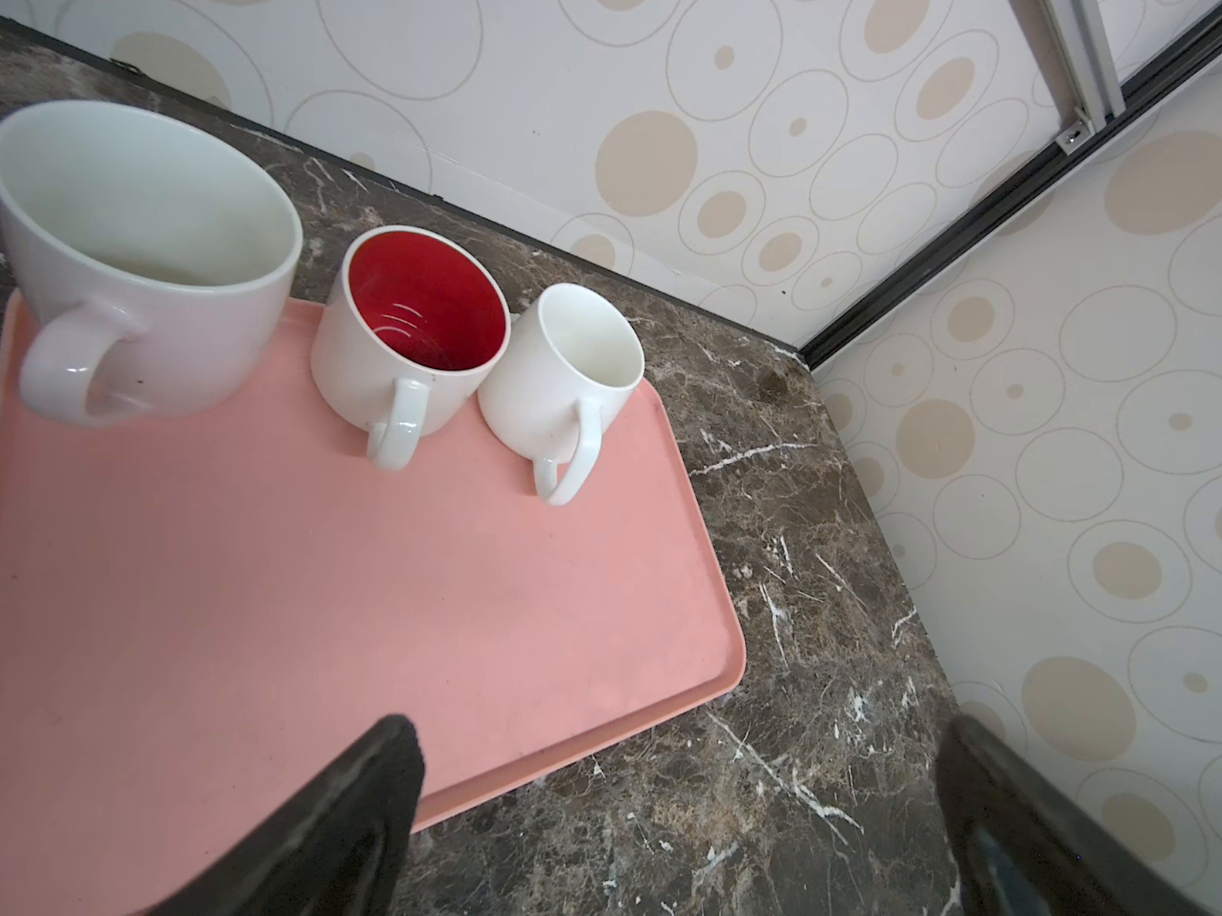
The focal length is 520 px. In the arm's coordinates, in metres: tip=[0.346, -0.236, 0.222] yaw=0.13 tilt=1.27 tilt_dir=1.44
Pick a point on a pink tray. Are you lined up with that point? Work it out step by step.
Pink tray: at (222, 593)
Spot straight below the gripper: (351, 857)
Gap right in the image ≈ -0.084 m
Gap up in the image ≈ 0.085 m
Image right, in the arm's axes = (cos(yaw), sin(yaw)) = (cos(0.13), sin(0.13)) = (0.992, 0.130)
Image up, in the arm's axes = (-sin(yaw), cos(yaw)) = (-0.130, 0.992)
Move = gap right · image right + gap up · image up = -0.084 · (0.992, 0.130) + 0.085 · (-0.130, 0.992) = (-0.094, 0.073) m
New position = tip + move = (0.346, -0.236) + (-0.094, 0.073) = (0.252, -0.163) m
Length of the move = √((-0.094)² + 0.073²) = 0.119 m
Lined up (within 0.02 m)? 0.119 ≥ 0.02, so no
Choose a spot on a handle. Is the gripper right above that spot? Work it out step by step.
Handle: at (397, 431)
Spot straight below the gripper: (351, 857)
Gap right in the image ≈ -0.050 m, ignoring height (the point only appears right of the landing spot because of the viewpoint)
Gap up in the image ≈ 0.151 m
Image right, in the arm's axes = (cos(yaw), sin(yaw)) = (cos(0.13), sin(0.13)) = (0.992, 0.130)
Image up, in the arm's axes = (-sin(yaw), cos(yaw)) = (-0.130, 0.992)
Move = gap right · image right + gap up · image up = -0.050 · (0.992, 0.130) + 0.151 · (-0.130, 0.992) = (-0.069, 0.143) m
New position = tip + move = (0.346, -0.236) + (-0.069, 0.143) = (0.277, -0.093) m
Length of the move = √((-0.069)² + 0.143²) = 0.159 m
Lined up (within 0.02 m)? 0.159 ≥ 0.02, so no
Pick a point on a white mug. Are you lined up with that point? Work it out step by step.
White mug: at (150, 226)
Spot straight below the gripper: (351, 857)
Gap right in the image ≈ -0.166 m
Gap up in the image ≈ 0.189 m
Image right, in the arm's axes = (cos(yaw), sin(yaw)) = (cos(0.13), sin(0.13)) = (0.992, 0.130)
Image up, in the arm's axes = (-sin(yaw), cos(yaw)) = (-0.130, 0.992)
Move = gap right · image right + gap up · image up = -0.166 · (0.992, 0.130) + 0.189 · (-0.130, 0.992) = (-0.189, 0.166) m
New position = tip + move = (0.346, -0.236) + (-0.189, 0.166) = (0.157, -0.070) m
Length of the move = √((-0.189)² + 0.166²) = 0.252 m
Lined up (within 0.02 m)? 0.252 ≥ 0.02, so no
